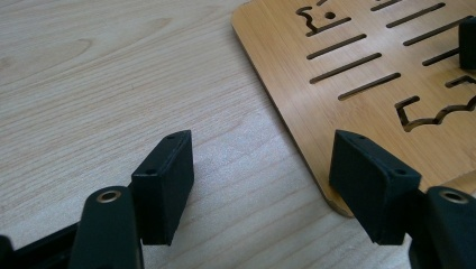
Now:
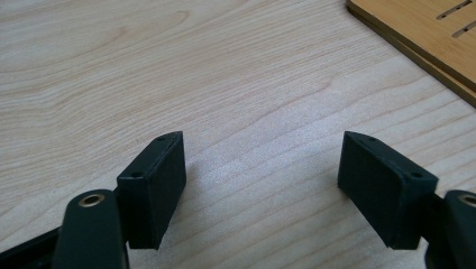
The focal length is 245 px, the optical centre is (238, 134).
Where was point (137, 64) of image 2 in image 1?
[19, 105]
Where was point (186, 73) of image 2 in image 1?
[80, 115]
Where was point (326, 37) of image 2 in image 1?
[241, 69]
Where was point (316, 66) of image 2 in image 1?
[228, 103]
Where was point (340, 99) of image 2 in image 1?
[250, 140]
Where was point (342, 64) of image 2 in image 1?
[256, 100]
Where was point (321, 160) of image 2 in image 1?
[224, 215]
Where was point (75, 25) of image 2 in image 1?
out of view
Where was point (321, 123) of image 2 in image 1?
[228, 170]
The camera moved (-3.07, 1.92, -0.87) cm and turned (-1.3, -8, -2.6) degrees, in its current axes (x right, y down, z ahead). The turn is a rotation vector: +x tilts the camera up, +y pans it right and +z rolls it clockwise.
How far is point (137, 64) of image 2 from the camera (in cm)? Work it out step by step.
Same point in image 1: (19, 105)
Lens distortion: small
With the camera's turn undone = (19, 105) rotated by (1.3, 8, 2.6) degrees = (75, 94)
Disparity in x = 75 - 137 = -62 px
Pixels from centre = 75 - 238 = -163 px
Depth = (focal length × move right - pixels from centre × move ahead) / disparity = (245 × (-3.07) - (-163) × (-0.87)) / (-62) = (-752.15 - 141.81) / (-62) = -893.96 / (-62) = 14.4 cm
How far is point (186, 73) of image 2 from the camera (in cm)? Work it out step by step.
Same point in image 1: (80, 115)
Lens distortion: small
With the camera's turn undone = (80, 115) rotated by (1.3, 8, 2.6) degrees = (125, 105)
Disparity in x = 125 - 186 = -61 px
Pixels from centre = 125 - 238 = -113 px
Depth = (focal length × move right - pixels from centre × move ahead) / disparity = (245 × (-3.07) - (-113) × (-0.87)) / (-61) = (-752.15 - 98.31) / (-61) = -850.46 / (-61) = 13.9 cm
